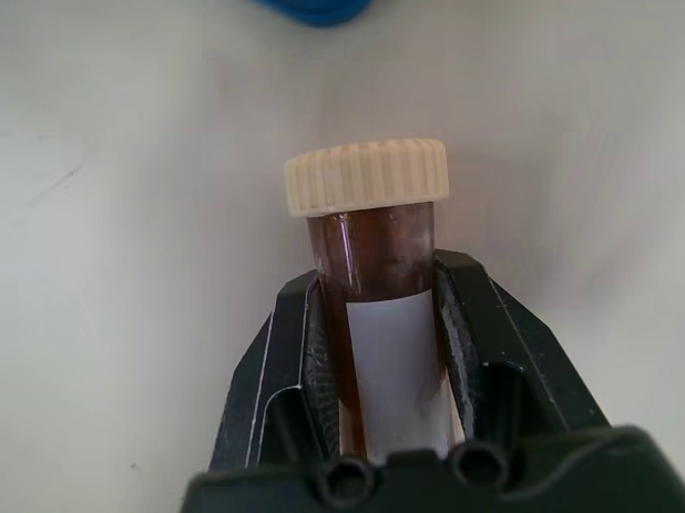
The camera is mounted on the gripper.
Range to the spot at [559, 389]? 0.061 meters
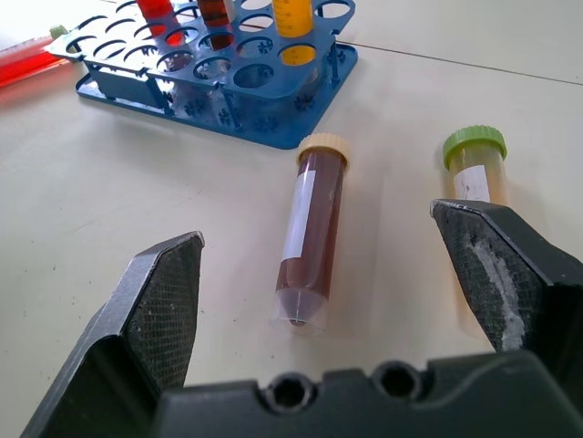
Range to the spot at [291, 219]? 0.190 meters
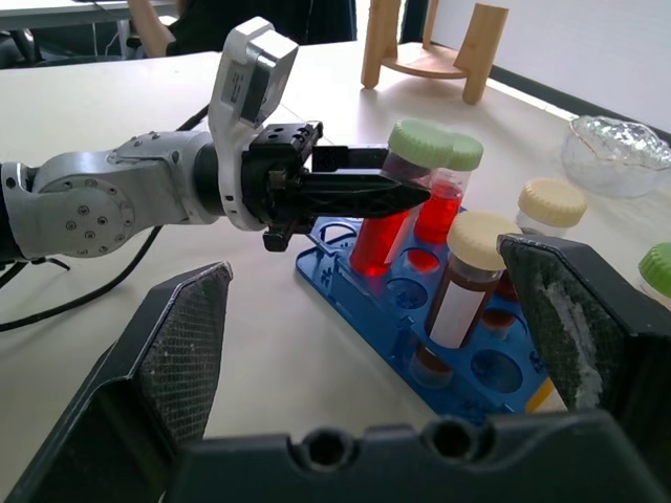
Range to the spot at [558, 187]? 0.224 meters
